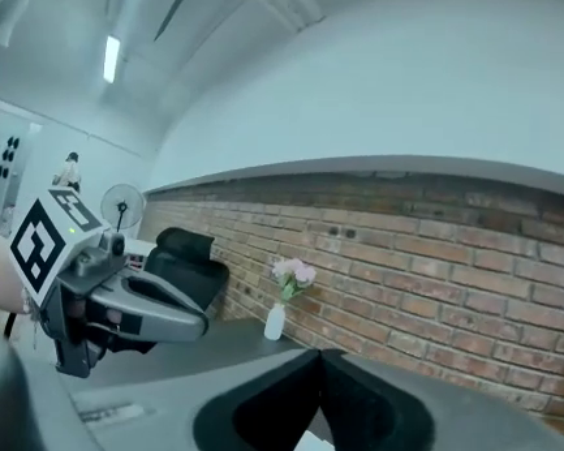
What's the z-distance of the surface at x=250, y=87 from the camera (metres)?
1.421 metres.
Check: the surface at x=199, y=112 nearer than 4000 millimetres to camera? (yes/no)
Yes.
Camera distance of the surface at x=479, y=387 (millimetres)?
248 millimetres.
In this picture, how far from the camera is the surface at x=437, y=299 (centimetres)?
42.2 centimetres.
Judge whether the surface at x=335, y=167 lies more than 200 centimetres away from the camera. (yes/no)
No.
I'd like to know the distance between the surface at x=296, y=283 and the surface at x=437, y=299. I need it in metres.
0.462 metres.
